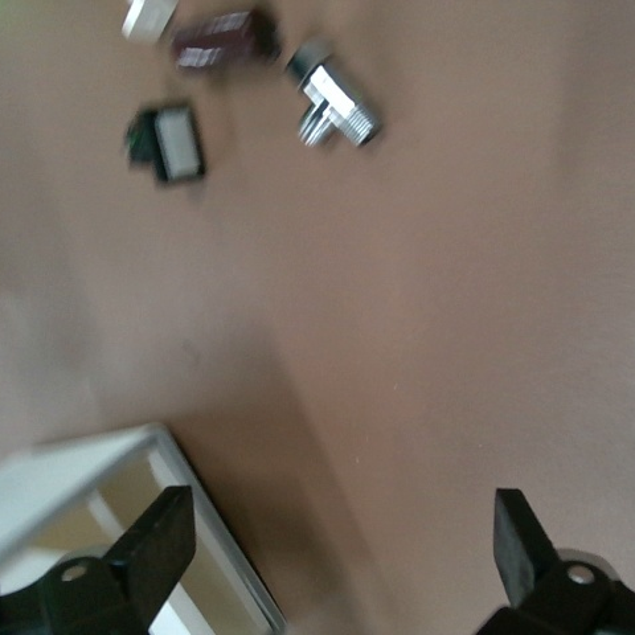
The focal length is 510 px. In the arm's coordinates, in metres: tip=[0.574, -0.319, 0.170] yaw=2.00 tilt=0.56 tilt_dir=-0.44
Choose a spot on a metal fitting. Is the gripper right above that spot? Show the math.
Metal fitting: at (335, 106)
Spot straight below the gripper: (482, 315)
Offset right in the image ≈ -0.084 m
Offset up in the image ≈ 0.115 m
Image right, in the arm's axes = (cos(yaw), sin(yaw)) = (cos(2.00), sin(2.00)) = (-0.416, 0.909)
Image up, in the arm's axes = (-sin(yaw), cos(yaw)) = (-0.909, -0.416)
Move = offset right · image right + offset up · image up = -0.084 · (-0.416, 0.909) + 0.115 · (-0.909, -0.416) = (-0.070, -0.124) m
Target = tip + move = (0.574, -0.319) + (-0.070, -0.124) = (0.504, -0.443) m
Distance to move = √((-0.070)² + (-0.124)²) = 0.142 m
Lined up (within 0.02 m)? 0.142 ≥ 0.02, so no
